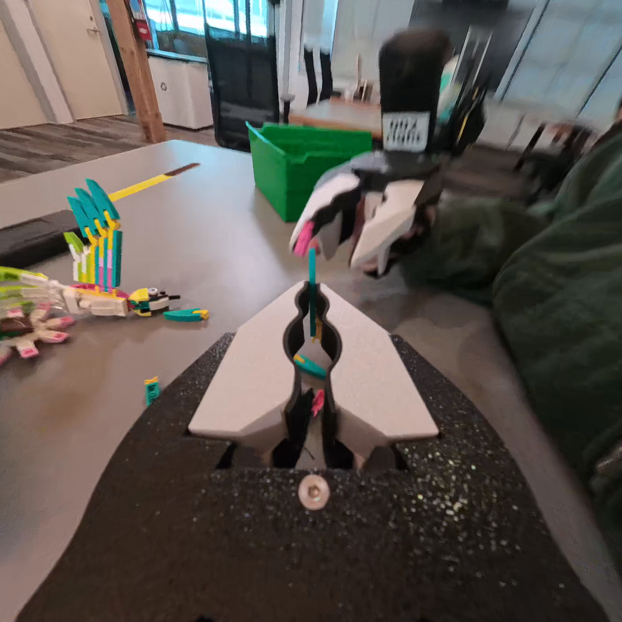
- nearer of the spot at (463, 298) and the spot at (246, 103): the spot at (463, 298)
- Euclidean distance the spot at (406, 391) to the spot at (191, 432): 0.06 m
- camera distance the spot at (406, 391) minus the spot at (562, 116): -4.23 m
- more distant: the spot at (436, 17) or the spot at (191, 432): the spot at (436, 17)
